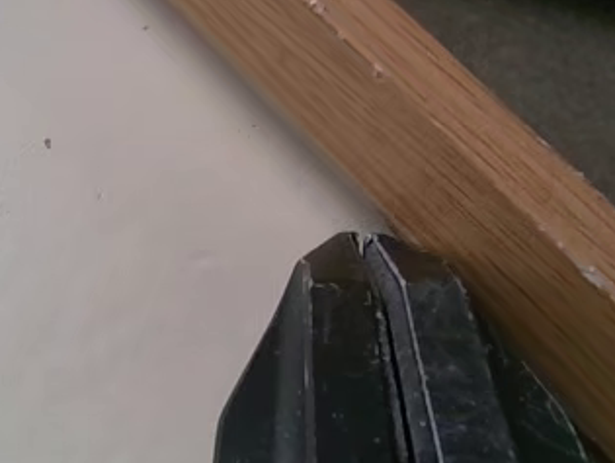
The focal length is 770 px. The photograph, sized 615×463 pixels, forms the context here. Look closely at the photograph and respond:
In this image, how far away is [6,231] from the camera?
0.099 meters

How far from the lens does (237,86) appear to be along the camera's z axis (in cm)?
11.6

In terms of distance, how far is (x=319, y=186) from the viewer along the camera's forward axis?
112 millimetres

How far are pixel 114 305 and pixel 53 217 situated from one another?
0.015 m

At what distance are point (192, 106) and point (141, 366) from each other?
0.040 metres

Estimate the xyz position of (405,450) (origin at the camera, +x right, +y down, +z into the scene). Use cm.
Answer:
(0.8, 1.8, 6.3)

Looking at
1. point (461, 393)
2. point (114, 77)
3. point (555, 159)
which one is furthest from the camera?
point (114, 77)

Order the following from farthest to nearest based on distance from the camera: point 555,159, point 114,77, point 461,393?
point 114,77 > point 555,159 > point 461,393

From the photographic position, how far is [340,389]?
6.6 centimetres

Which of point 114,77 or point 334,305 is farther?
point 114,77

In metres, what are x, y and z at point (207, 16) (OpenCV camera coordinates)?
(-0.014, -0.030, 0.106)

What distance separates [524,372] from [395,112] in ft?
0.109

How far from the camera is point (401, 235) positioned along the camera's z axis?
0.096 metres

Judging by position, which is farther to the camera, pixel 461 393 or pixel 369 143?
pixel 369 143

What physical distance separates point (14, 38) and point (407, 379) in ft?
0.264

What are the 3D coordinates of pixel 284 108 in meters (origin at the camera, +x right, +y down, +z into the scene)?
(-0.003, -0.017, 0.104)

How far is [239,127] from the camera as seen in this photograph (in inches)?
4.44

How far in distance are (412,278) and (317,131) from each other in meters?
0.029

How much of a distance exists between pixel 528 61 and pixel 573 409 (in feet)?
0.154

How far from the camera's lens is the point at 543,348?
0.281ft

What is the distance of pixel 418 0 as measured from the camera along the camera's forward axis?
0.105m

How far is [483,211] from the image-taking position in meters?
0.083

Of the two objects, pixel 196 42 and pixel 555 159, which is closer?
pixel 555 159
